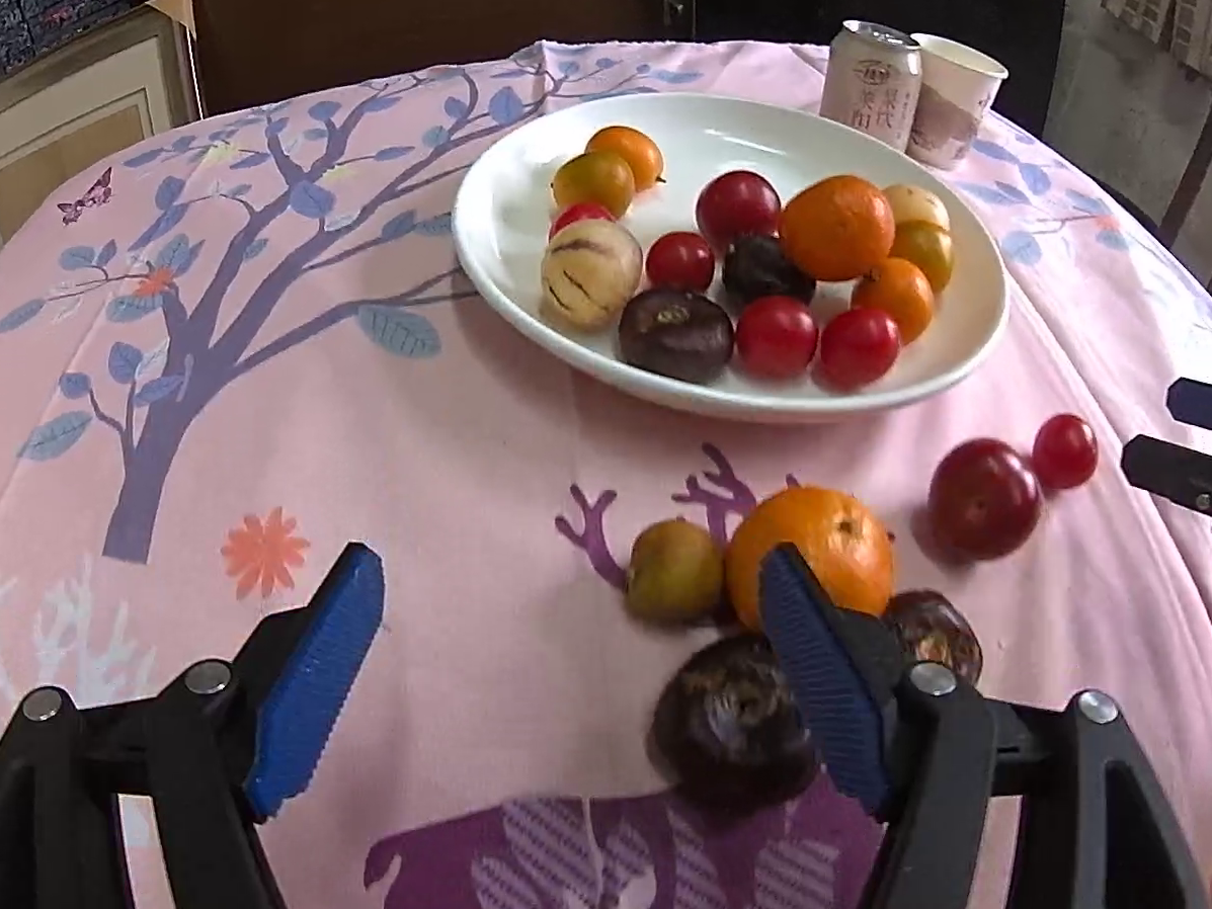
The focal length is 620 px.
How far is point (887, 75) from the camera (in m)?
0.311
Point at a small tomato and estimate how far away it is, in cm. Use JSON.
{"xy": [1065, 450], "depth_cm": 18.2}
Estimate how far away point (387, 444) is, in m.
0.213
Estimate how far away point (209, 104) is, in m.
0.866
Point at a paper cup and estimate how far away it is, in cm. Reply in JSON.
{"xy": [956, 99], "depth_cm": 32.0}
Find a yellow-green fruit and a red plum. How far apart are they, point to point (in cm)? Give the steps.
Yellow-green fruit: pixel (672, 572), depth ≈ 15.7 cm
Red plum: pixel (984, 499), depth ≈ 16.0 cm
Gap in the image plane ≈ 10.2 cm
Depth gap = 16.0 - 15.7 = 0.3 cm
Total distance = √(gap in the image plane² + depth gap²) = √(10.2² + 0.3²) = 10.2 cm
